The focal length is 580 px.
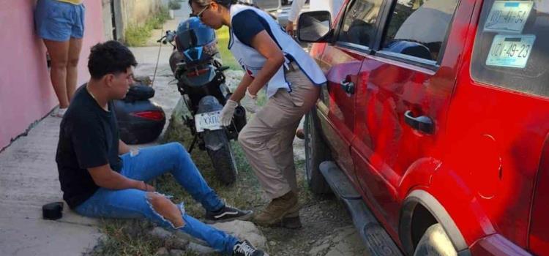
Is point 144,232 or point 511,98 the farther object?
point 144,232

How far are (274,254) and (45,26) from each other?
9.33 feet

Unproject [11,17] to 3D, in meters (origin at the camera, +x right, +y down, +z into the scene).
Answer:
(-2.04, -0.86, 4.48)

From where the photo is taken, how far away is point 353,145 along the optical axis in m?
3.16

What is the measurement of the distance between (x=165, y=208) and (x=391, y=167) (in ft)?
4.13

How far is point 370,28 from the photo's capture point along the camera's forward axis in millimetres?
3400

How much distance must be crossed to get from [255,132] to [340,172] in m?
0.61

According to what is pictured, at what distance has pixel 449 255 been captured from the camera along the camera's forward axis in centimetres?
200

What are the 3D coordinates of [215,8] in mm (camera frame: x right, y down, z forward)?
(-358, -728, 3521)

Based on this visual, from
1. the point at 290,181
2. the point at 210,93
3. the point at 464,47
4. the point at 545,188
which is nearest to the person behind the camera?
the point at 545,188

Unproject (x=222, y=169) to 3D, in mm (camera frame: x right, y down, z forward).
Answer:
(-407, 322, 4508)

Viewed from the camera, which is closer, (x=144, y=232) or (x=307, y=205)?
(x=144, y=232)

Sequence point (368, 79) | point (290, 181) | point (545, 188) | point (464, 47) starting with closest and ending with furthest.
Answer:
point (545, 188) → point (464, 47) → point (368, 79) → point (290, 181)

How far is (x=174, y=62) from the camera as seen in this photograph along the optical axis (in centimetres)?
537

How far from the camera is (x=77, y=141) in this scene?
291 centimetres

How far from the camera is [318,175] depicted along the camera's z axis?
434cm

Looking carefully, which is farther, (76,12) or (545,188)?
(76,12)

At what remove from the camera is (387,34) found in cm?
311

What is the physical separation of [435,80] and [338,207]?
7.43 feet

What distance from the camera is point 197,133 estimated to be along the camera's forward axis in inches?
183

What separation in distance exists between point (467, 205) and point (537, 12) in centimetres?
67

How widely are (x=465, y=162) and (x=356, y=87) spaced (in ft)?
4.02

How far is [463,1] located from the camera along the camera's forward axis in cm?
222
